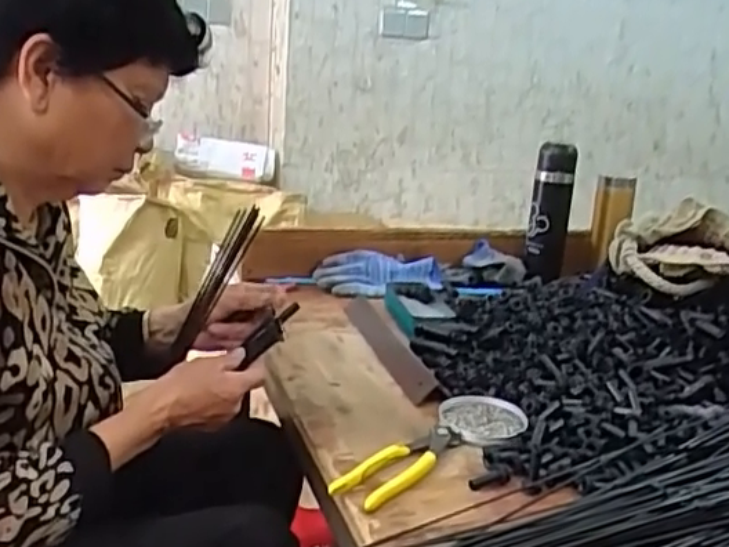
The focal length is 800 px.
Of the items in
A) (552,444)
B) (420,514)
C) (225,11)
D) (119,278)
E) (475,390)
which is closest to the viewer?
(420,514)

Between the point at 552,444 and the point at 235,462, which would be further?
the point at 235,462

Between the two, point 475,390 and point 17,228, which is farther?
point 475,390

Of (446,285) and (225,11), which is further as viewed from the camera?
(225,11)

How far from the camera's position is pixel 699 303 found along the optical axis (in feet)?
3.63

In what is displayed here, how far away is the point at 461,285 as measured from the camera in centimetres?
124.4

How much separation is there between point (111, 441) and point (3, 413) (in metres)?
0.10

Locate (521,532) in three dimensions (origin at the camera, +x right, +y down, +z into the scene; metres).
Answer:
(0.117, 0.193, 0.596)

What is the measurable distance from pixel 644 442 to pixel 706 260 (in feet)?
1.50

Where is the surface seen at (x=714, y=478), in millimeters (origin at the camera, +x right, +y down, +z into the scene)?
(291, 170, 662)

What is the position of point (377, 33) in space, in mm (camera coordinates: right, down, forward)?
(46, -825, 2767)

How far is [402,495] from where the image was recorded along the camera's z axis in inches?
26.91

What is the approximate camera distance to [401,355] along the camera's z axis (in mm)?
963

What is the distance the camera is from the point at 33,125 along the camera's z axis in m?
0.73

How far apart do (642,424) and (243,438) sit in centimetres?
43.6

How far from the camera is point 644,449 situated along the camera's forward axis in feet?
2.45

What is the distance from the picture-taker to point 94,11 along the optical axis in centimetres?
80.4

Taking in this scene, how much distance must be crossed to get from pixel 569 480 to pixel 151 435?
1.271ft

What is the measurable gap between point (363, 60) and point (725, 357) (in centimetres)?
207.8

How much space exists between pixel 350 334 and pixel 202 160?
171.5 centimetres

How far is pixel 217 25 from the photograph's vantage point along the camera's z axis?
2.81 m

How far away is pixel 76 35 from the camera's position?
86.2 centimetres

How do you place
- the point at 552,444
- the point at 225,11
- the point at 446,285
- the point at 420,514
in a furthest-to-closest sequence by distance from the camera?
1. the point at 225,11
2. the point at 446,285
3. the point at 552,444
4. the point at 420,514
